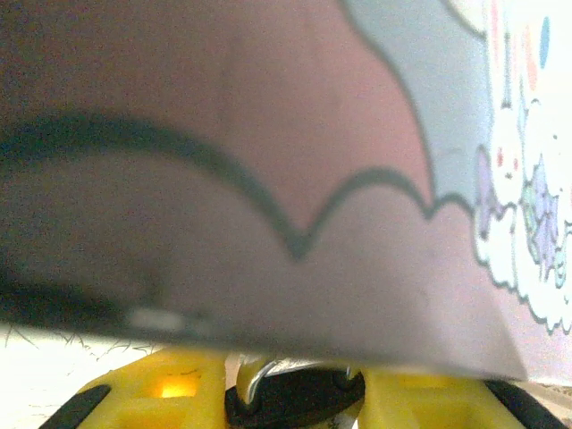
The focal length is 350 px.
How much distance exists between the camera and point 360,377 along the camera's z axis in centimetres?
7.3

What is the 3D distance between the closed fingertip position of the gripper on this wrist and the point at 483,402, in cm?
4.8

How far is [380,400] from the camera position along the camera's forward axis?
58 mm

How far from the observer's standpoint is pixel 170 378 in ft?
0.238

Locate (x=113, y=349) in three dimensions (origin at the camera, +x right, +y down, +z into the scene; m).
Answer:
(-0.059, 0.045, 0.115)

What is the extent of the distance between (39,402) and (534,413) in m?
0.120

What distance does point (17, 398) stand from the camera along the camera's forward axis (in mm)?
93

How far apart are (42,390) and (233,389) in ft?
0.221

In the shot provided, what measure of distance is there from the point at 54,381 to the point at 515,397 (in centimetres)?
11.6

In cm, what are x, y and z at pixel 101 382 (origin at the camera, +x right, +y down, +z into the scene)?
(-3.6, 3.2, 6.5)

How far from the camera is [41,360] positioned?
9.6 cm

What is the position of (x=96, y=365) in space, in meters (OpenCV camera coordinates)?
(-0.062, 0.048, 0.111)

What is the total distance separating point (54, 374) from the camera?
100mm

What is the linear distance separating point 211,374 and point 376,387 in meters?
0.031

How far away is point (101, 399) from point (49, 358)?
0.171ft

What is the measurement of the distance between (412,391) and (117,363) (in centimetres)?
10.1

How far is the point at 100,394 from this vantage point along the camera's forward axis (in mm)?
61

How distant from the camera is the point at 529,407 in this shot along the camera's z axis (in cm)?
5.5

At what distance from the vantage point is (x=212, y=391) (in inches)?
2.44
